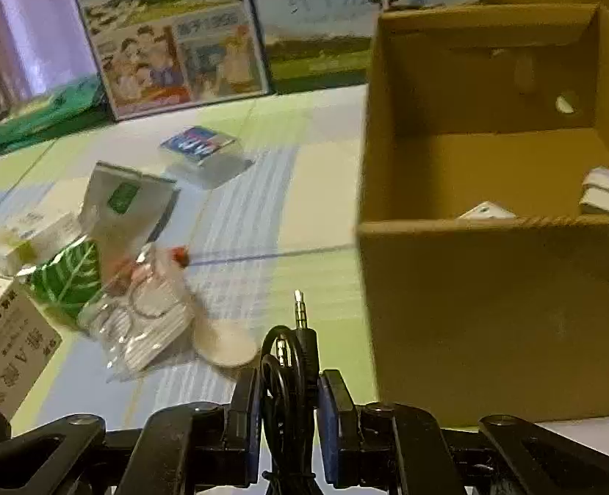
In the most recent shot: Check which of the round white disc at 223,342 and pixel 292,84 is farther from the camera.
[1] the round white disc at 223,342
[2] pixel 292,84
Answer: [2]
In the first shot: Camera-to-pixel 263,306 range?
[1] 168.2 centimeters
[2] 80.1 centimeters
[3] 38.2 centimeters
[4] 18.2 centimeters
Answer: [3]
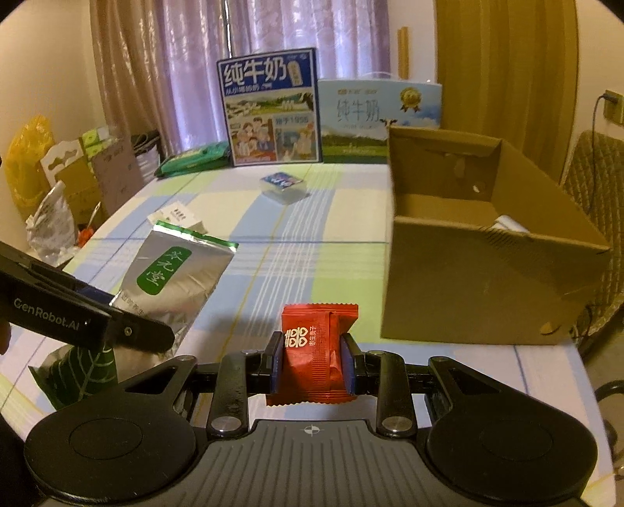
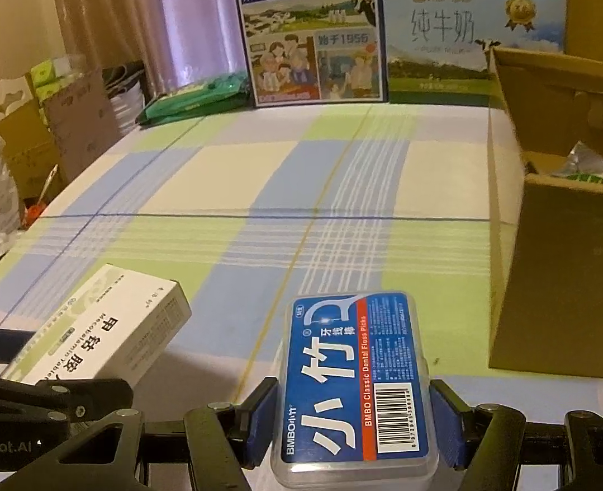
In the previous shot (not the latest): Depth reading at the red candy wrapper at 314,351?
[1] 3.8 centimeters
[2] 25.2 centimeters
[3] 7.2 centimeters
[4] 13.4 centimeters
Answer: [4]
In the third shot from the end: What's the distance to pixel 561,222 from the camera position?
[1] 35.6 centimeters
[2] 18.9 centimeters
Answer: [2]
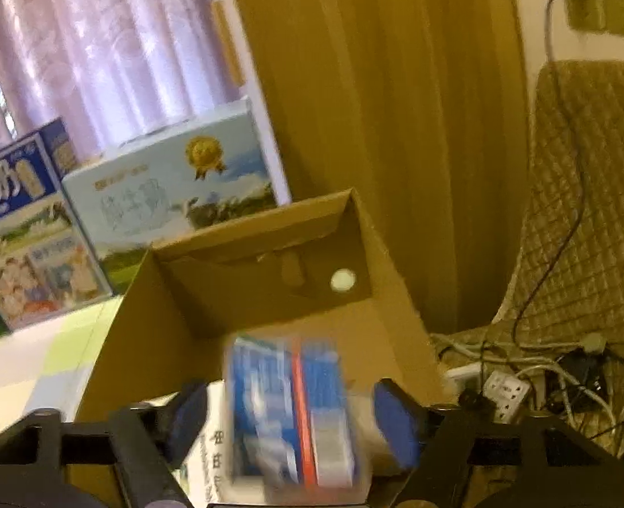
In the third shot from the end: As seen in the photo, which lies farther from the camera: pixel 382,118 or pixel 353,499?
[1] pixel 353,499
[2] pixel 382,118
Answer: [2]
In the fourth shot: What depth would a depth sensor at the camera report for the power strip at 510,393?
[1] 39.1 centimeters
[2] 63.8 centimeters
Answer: [2]
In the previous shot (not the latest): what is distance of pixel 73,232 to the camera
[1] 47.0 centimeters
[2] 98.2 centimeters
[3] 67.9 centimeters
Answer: [1]
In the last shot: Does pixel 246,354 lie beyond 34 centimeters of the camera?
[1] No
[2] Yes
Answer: [1]
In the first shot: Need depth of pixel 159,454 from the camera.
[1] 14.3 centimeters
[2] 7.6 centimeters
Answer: [2]
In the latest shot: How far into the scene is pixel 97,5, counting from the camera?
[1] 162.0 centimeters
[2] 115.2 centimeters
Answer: [2]
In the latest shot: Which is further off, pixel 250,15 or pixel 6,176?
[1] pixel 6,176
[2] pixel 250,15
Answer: [2]
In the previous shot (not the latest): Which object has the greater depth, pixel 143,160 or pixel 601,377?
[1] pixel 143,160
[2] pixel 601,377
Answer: [1]
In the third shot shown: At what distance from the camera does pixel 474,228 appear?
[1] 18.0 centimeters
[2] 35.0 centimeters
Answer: [2]
